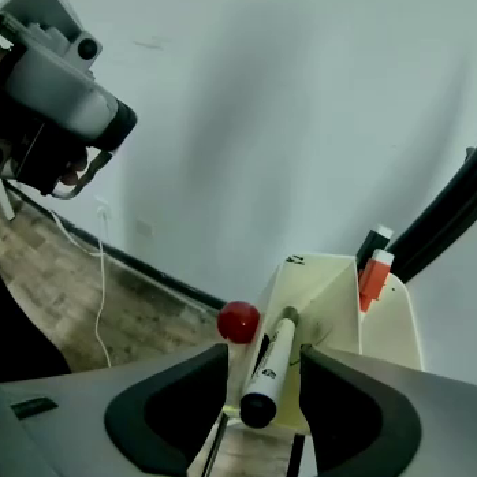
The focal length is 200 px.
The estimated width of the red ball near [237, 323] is 2.8 cm.
